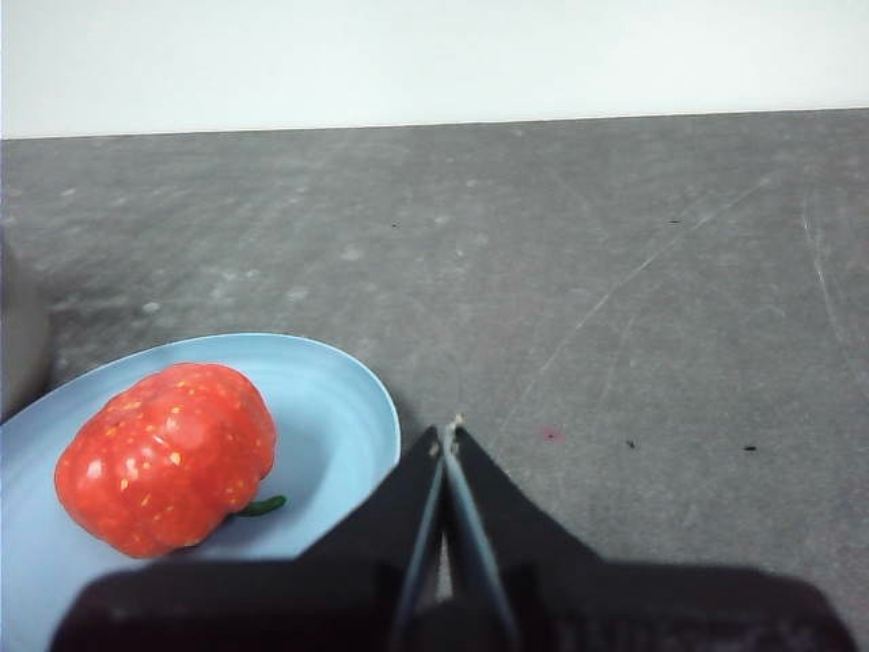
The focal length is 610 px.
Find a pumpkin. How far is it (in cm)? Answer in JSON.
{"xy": [166, 455], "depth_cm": 22.3}
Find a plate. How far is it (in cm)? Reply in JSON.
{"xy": [333, 393], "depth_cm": 32.1}
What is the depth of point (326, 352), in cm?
33.0
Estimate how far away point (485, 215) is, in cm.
51.2
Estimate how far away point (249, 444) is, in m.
0.246
